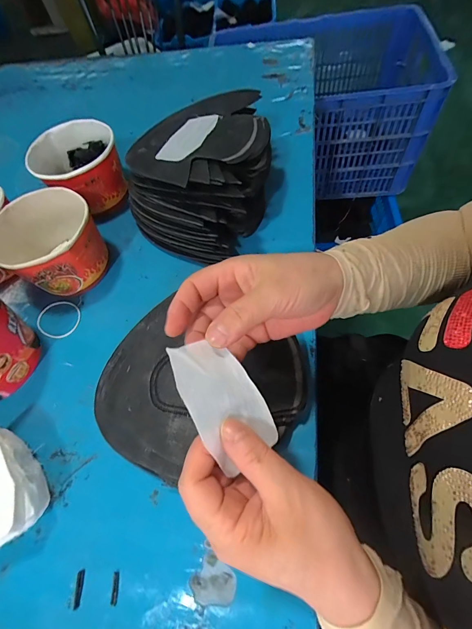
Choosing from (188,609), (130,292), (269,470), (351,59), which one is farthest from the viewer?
(351,59)

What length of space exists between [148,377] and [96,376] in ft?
0.273

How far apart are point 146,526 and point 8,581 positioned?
123 mm

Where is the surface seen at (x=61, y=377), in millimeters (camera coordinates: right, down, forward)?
(-198, 72, 351)

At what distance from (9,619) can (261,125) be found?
0.541 metres

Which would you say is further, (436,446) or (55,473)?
(55,473)

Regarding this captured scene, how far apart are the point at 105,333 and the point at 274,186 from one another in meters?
0.312

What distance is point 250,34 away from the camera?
854 millimetres

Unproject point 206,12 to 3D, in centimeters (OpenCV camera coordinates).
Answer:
(-17.2, -178.8, 182.3)

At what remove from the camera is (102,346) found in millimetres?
364

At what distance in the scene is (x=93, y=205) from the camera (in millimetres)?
433

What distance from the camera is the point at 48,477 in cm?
30.3

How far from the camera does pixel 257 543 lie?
0.541ft

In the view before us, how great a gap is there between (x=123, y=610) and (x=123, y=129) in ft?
2.186

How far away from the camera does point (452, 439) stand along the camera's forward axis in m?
0.190

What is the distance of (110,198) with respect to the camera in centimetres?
44.7

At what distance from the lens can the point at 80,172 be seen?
393 mm

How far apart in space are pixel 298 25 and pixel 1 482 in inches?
45.01

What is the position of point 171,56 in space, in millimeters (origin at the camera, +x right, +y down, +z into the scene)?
(-138, -557, 665)

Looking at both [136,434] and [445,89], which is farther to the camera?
[445,89]

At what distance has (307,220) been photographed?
1.358 ft

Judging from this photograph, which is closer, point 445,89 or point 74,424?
point 74,424

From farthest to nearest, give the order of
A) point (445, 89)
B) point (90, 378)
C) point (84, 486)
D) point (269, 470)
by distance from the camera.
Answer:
point (445, 89), point (90, 378), point (84, 486), point (269, 470)
